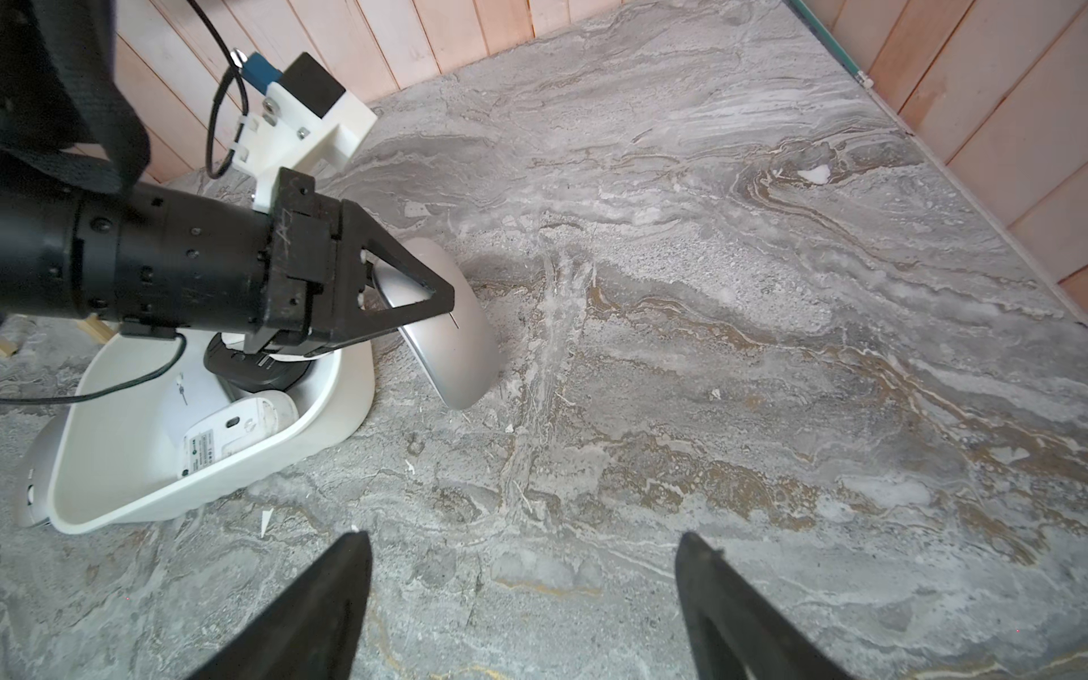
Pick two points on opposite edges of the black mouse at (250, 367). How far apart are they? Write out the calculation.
True size ~ 8.2 cm
Edges: (204, 353), (297, 382)
Size in pixels = sqrt((297 - 204)**2 + (382 - 353)**2) = 97 px
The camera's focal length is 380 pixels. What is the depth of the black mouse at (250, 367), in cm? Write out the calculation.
Distance = focal length * true size / size in pixels = 380 * 8.2 / 97 = 32.1 cm
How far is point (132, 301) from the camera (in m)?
0.160
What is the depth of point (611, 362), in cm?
28.6
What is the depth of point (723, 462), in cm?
24.1
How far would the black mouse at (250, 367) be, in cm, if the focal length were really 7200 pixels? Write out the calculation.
Distance = focal length * true size / size in pixels = 7200 * 8.2 / 97 = 608.7 cm
